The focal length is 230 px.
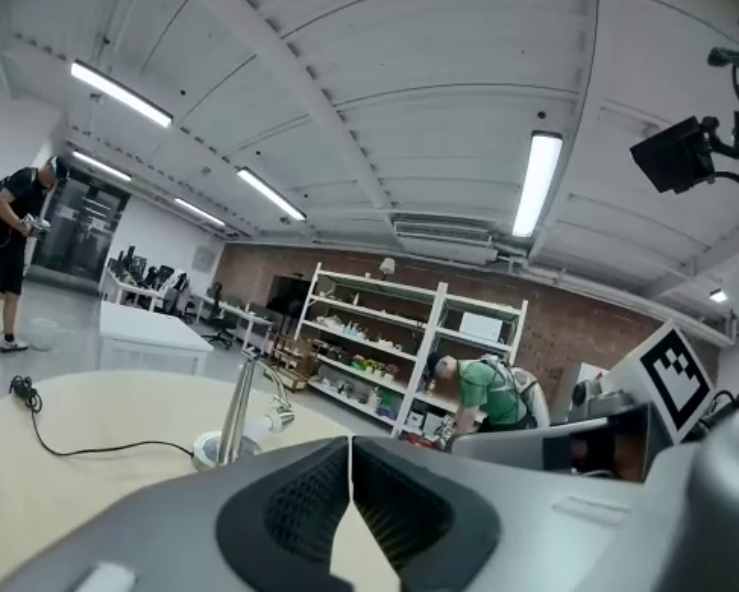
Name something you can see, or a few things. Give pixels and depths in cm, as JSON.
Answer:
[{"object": "lamp", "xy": [234, 407], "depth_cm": 35.6}]

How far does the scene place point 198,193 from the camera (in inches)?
158.02

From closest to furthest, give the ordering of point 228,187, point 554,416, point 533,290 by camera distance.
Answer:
point 554,416, point 533,290, point 228,187

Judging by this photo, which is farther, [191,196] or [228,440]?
[191,196]

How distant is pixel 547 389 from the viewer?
99.93 inches

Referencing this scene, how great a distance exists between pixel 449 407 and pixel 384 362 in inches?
50.16

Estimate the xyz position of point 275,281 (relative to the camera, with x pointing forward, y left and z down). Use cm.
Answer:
(442.6, 189.9, -32.4)

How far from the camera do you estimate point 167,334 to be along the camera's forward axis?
990 mm

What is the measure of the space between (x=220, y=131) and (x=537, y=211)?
3496 mm

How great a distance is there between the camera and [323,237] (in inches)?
189.22

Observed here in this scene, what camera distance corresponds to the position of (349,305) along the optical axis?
10.793 ft

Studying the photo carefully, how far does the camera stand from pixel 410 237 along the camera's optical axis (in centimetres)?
323.5

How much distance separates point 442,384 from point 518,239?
7.316 feet

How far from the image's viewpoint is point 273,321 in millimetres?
4511

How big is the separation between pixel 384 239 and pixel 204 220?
170.13 inches

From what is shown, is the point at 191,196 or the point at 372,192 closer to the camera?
the point at 372,192

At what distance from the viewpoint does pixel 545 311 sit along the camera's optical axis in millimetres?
2837

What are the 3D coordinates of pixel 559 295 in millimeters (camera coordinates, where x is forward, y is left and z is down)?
(2820, -2705, -88)
